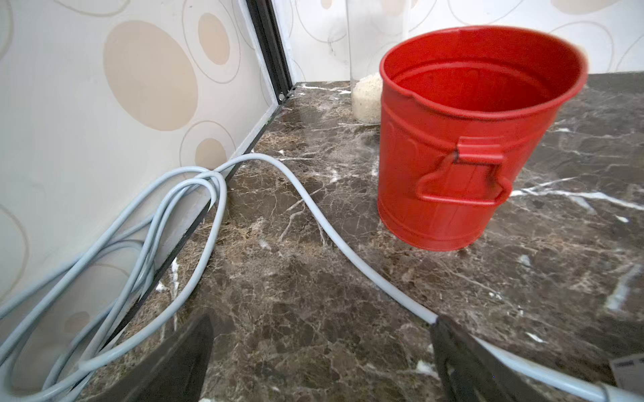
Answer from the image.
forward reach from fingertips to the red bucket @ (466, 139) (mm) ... 40
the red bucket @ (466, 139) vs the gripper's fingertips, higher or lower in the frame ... higher
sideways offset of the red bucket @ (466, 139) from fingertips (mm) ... right 67
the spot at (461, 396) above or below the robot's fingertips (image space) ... below
